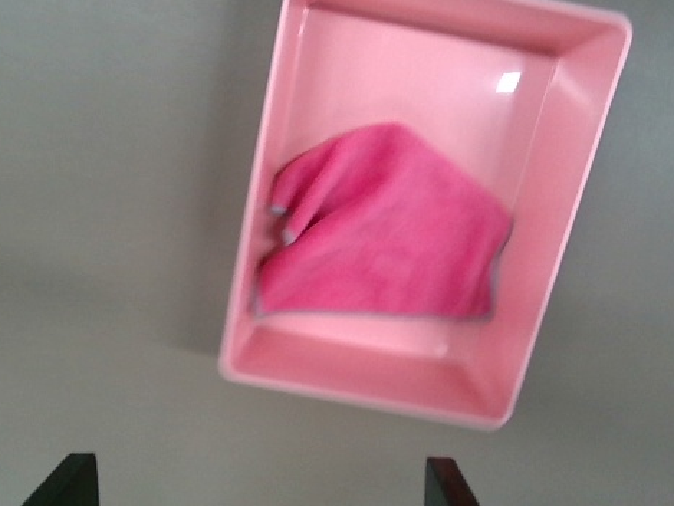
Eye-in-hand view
Tell me how much farther the gripper must advance to line up with the cloth at pixel x=391, y=232.
(a) 24.4 inches
(b) 43.6 inches
(c) 13.7 inches
=> c
How far is the cloth at pixel x=391, y=232 laterally from where the fingertips are?
(a) left: 3.7 inches
(b) right: 3.7 inches
=> b
Operator question: how far should I jog the arm left/right and up/down to center on the pink bin at pixel x=503, y=76?
(a) left: 7.3 inches, up: 7.3 inches
(b) left: 7.3 inches, down: 7.3 inches
(c) right: 7.3 inches, down: 7.3 inches
(d) right: 7.3 inches, up: 7.3 inches
=> d
vertical distance from gripper axis to the cloth at pixel x=391, y=232 (gripper frame)?
(a) down: 2.0 inches
(b) up: 2.0 inches
=> b
